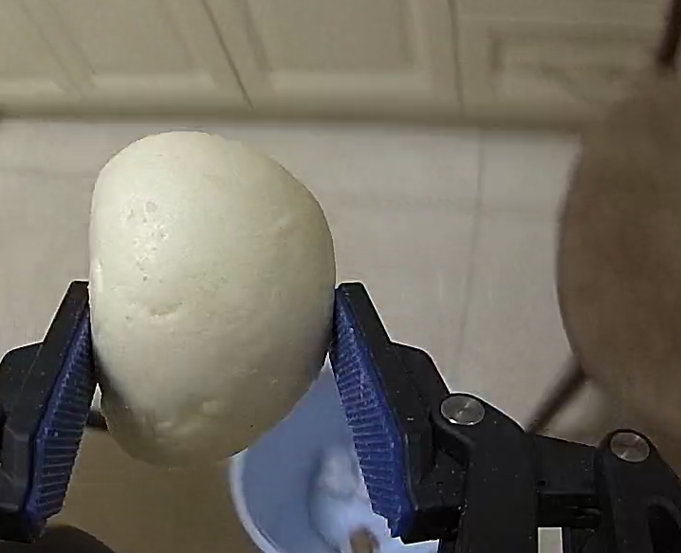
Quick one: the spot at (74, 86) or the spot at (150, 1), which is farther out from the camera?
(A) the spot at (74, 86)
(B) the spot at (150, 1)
(A) the spot at (74, 86)
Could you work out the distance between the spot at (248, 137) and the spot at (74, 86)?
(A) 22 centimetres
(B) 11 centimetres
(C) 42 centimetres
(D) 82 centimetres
(C) 42 centimetres
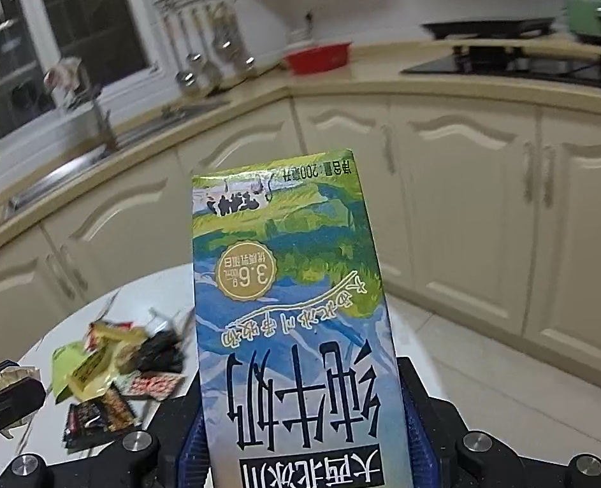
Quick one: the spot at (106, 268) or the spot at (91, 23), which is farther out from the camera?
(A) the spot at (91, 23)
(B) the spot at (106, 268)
(A) the spot at (91, 23)
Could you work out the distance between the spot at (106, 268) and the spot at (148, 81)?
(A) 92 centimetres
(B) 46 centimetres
(A) 92 centimetres
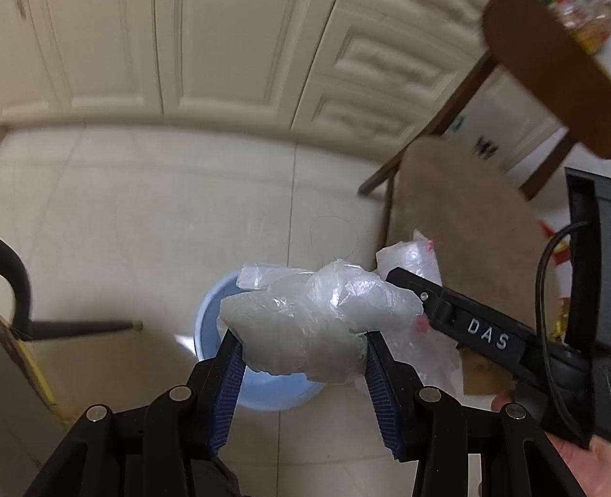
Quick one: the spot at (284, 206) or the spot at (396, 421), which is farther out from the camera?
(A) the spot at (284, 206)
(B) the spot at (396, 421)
(A) the spot at (284, 206)
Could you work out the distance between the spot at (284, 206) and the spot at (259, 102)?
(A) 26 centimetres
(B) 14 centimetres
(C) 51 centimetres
(A) 26 centimetres
